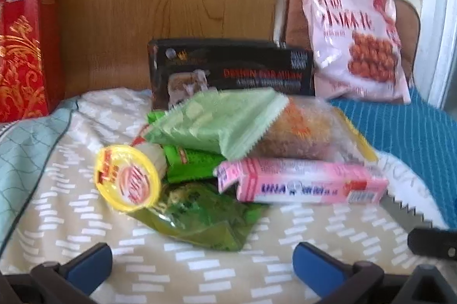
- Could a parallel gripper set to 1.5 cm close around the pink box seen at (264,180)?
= No.
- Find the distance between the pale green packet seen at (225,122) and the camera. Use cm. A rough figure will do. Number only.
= 16
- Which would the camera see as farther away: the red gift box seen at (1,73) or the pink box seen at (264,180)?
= red gift box
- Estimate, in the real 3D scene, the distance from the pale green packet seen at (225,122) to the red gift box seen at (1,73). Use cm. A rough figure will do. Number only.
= 32
